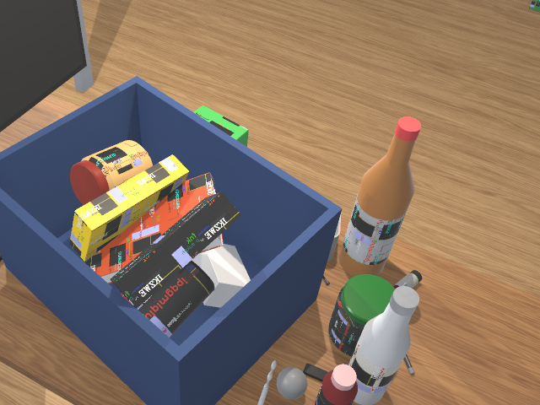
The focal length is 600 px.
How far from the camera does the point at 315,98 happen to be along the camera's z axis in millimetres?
2771

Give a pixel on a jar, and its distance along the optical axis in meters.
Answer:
[358,309], 0.828 meters

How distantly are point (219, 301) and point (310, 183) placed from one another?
1558mm

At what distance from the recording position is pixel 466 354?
915 millimetres

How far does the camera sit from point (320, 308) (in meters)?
0.94

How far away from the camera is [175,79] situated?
9.089 feet

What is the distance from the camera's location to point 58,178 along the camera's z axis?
90.2 cm

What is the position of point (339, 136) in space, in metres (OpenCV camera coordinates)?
(0.301, -0.287, 2.609)

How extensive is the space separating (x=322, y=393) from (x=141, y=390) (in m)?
0.24

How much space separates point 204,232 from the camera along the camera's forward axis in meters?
0.69

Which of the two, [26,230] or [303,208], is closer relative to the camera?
[26,230]

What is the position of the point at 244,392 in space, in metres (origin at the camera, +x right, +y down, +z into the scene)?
(-0.036, 0.267, 0.838)

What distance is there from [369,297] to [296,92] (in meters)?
2.05

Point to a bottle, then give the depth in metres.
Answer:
(380, 205), 0.857 metres

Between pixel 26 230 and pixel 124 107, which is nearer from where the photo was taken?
pixel 26 230

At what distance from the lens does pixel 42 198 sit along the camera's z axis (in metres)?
0.90

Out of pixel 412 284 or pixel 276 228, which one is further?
pixel 412 284

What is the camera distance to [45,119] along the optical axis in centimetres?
117.4

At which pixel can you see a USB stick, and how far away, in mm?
(315, 372), 861 mm

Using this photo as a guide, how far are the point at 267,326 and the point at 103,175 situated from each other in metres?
0.31
